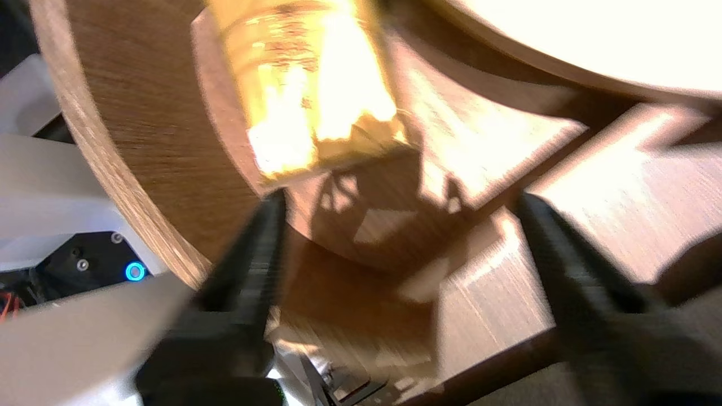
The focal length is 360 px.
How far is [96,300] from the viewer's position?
0.18 meters

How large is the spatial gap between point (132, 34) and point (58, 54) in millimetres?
43

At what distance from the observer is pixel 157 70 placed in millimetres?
228

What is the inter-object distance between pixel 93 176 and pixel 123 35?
9.5cm

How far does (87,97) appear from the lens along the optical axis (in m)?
0.19

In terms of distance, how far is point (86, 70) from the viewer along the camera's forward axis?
193 mm

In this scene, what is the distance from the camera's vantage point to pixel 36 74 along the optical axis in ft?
0.94

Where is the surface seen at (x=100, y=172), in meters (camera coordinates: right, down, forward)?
(-0.143, -0.018, 0.194)

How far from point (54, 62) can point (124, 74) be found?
31 millimetres

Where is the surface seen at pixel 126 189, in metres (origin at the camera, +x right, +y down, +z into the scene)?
(-0.127, -0.008, 0.193)

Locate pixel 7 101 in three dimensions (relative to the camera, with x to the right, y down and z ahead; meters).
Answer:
(-0.285, -0.083, 0.287)

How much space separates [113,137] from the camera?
196 mm

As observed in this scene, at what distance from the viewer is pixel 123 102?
0.21 metres

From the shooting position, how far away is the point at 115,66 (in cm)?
20.7

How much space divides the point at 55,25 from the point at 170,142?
0.08 m

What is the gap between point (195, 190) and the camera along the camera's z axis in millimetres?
224
